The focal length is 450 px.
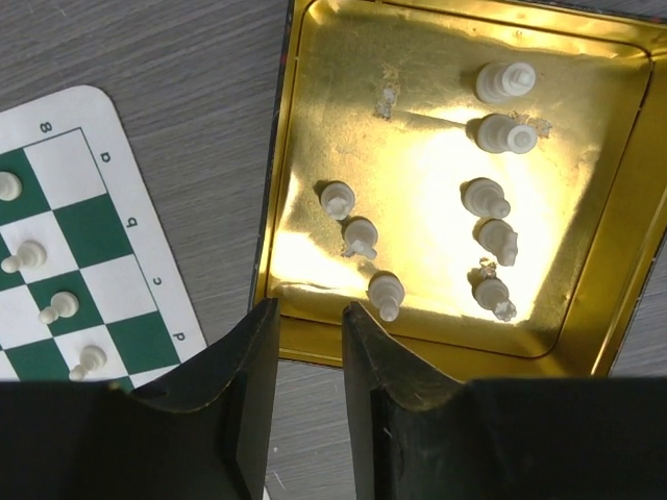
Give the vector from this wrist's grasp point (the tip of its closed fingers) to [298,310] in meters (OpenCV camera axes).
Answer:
(-0.012, 0.016, 0.112)

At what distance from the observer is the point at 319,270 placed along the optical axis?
0.254 m

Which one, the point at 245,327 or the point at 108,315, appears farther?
the point at 108,315

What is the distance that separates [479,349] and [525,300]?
3.8 centimetres

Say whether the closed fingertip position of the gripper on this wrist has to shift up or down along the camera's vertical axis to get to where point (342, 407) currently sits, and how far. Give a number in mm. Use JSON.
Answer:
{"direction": "down", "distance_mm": 80}

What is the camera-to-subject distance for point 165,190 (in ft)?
0.811

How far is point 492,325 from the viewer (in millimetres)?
260

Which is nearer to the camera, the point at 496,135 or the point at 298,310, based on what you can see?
the point at 496,135

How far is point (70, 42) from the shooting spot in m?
0.227

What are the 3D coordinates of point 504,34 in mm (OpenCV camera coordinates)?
(81, -102, 217)

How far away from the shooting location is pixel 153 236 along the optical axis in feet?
0.832

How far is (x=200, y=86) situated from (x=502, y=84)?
5.74 inches

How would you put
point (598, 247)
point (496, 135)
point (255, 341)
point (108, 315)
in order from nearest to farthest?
point (255, 341) → point (496, 135) → point (598, 247) → point (108, 315)

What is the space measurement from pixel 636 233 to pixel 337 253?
143 millimetres

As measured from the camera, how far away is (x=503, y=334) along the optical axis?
0.261 metres

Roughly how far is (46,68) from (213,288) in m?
0.146

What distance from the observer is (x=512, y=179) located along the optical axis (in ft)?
0.777

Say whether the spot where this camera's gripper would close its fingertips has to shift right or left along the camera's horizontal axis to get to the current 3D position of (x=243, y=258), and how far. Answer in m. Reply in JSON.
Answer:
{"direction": "left", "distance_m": 0.043}

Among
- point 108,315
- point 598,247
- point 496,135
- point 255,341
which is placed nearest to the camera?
point 255,341

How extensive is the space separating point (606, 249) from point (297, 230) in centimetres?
15.9

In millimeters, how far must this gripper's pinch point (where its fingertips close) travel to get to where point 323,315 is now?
114

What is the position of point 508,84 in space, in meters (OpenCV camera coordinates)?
(0.071, -0.068, 0.187)

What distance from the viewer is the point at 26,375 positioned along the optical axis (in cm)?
28.3

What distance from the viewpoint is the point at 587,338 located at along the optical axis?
23.5 cm

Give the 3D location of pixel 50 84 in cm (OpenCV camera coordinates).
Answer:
(-15.0, -8.8, 23.3)

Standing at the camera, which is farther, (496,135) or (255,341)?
(496,135)

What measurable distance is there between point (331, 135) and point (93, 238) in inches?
5.87
